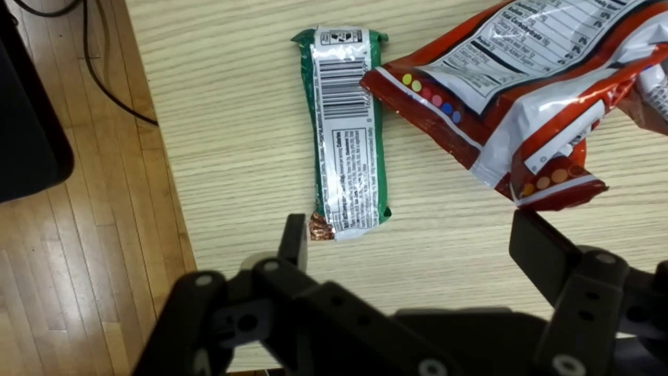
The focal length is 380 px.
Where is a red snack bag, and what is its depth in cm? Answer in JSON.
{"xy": [501, 94], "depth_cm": 15.4}
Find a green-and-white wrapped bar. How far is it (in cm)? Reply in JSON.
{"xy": [349, 141], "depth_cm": 21.5}
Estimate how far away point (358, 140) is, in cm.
21.5
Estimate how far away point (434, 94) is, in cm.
17.8
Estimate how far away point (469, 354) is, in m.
0.081
